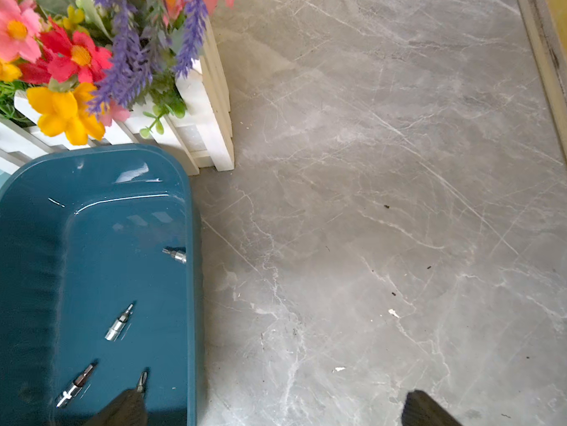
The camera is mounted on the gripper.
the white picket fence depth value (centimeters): 24.8
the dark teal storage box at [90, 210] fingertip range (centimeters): 27.9
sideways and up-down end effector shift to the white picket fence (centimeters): 6.8 left, 5.6 up
